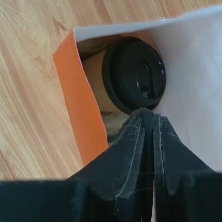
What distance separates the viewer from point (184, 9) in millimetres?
476

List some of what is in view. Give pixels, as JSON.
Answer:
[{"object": "orange bag", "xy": [208, 75]}]

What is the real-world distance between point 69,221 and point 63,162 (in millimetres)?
437

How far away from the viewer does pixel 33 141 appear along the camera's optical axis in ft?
1.48

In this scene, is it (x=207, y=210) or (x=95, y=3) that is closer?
(x=207, y=210)

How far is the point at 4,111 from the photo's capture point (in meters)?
0.44

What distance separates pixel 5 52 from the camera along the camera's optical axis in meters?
0.43

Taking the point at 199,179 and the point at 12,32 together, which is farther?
the point at 12,32

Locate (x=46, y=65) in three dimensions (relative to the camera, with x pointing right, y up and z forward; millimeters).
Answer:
(-85, 62, 441)

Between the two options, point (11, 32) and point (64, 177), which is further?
point (64, 177)

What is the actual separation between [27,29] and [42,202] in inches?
16.65

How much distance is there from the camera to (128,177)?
0.266ft

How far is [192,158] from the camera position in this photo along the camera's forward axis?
0.303ft

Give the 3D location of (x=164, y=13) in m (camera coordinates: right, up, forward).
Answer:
(0.082, 0.147, 0.469)

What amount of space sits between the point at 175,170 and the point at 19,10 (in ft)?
1.29

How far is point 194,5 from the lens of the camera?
47.8 centimetres

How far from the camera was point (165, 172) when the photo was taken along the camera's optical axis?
0.08 meters
